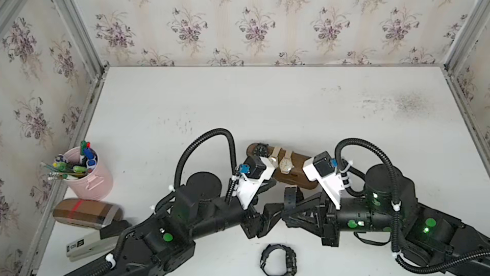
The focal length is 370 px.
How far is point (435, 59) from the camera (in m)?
1.257
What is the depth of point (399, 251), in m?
0.564
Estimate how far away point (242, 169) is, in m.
0.620
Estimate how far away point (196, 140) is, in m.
0.534
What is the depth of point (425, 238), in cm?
55.4
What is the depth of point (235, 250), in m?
0.850
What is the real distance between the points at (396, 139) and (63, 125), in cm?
95.5
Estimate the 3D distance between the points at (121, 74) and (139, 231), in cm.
76.0
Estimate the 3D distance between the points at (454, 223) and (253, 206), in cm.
32.4
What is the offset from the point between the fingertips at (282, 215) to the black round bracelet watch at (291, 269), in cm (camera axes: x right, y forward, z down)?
2.4, 11.0, 14.6
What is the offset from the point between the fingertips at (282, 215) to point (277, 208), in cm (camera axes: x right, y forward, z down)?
-0.7, -0.1, -1.3
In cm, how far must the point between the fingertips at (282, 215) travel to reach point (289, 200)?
3.2
